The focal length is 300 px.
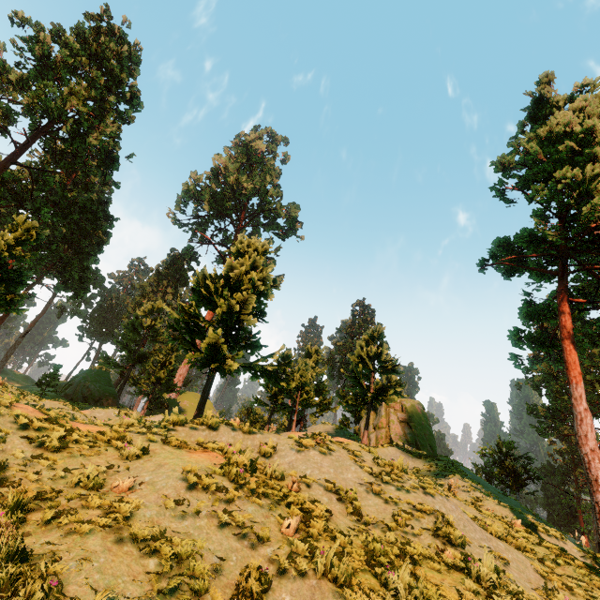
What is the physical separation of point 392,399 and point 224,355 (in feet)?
24.3

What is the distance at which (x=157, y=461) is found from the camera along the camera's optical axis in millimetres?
6465

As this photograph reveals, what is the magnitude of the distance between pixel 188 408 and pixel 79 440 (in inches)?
1426

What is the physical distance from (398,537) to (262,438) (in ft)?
15.5

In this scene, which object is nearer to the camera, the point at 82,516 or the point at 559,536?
the point at 82,516

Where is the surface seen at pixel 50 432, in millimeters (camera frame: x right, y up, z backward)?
(-5556, -2950, -6672)

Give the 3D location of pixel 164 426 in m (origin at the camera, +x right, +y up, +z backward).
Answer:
(-3.88, -3.61, -8.59)

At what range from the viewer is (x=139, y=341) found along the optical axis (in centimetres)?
3972

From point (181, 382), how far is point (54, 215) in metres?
25.4

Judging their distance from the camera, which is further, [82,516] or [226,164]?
[226,164]

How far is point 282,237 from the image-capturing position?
56.9m

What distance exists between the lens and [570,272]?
552 inches

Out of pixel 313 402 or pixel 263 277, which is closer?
pixel 263 277

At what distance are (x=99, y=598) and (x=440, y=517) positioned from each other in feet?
25.7

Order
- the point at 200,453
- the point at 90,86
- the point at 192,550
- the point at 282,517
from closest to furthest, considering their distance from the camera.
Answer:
the point at 192,550 < the point at 282,517 < the point at 200,453 < the point at 90,86

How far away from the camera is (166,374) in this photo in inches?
1291

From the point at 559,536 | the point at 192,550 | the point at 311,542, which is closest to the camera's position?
the point at 192,550

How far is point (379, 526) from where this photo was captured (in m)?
7.45

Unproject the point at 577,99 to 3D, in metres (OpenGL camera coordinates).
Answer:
(14.97, 10.78, -16.16)

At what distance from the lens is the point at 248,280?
1438cm

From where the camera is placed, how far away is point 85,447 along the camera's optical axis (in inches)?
256

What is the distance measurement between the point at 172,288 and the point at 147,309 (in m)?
9.11

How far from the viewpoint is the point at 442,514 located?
869cm
